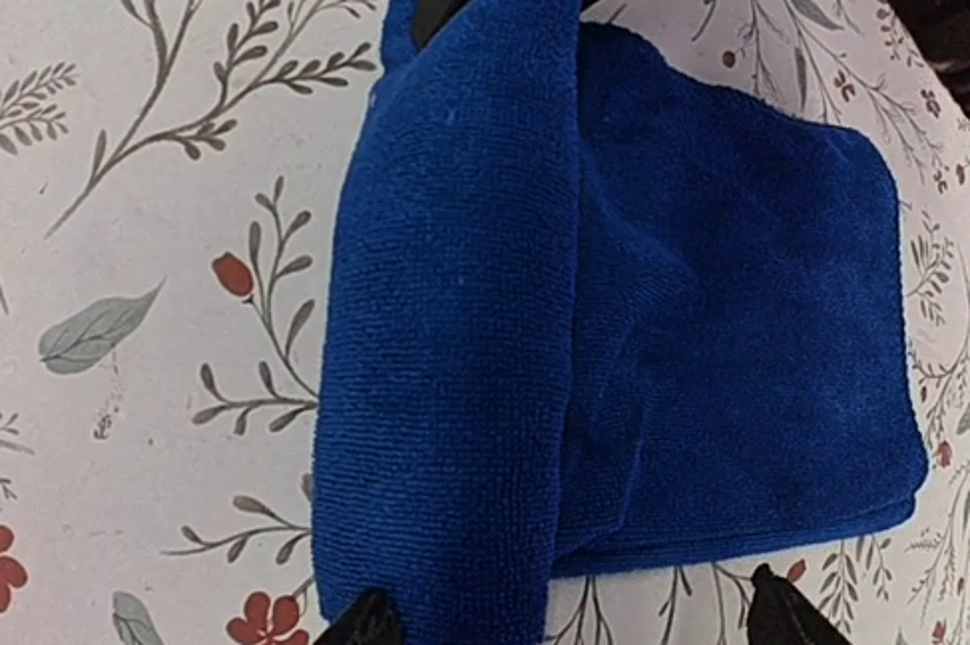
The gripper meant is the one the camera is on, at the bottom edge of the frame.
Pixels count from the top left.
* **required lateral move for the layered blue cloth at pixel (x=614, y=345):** right
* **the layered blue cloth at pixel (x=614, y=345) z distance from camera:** 163mm
